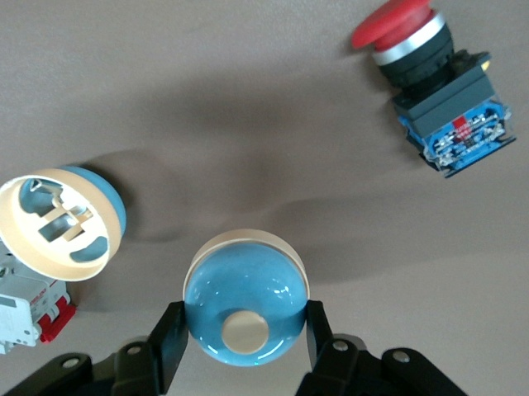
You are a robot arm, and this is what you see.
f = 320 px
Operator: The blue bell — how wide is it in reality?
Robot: approximately 2.3 in
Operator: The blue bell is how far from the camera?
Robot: approximately 5.3 in
